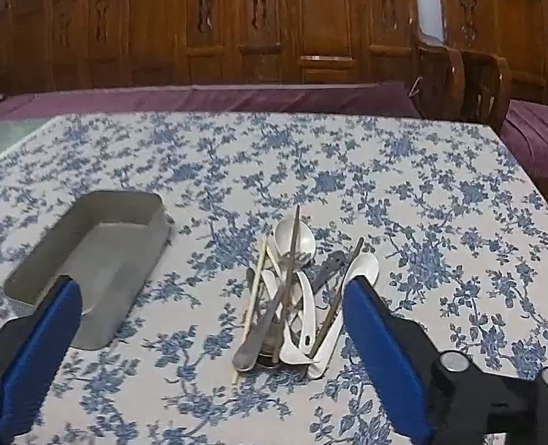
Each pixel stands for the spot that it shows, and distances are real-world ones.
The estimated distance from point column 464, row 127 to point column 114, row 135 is 0.755 meters.
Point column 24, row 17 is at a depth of 1.424 meters.
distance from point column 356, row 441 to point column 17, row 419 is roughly 0.268 meters
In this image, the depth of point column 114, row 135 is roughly 0.759 meters.
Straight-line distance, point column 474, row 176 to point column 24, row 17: 2.002 meters.
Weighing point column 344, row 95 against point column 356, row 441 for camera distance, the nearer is point column 356, row 441.
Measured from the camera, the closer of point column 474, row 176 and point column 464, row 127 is point column 474, row 176.
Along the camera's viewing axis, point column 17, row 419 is 0.065 meters out.
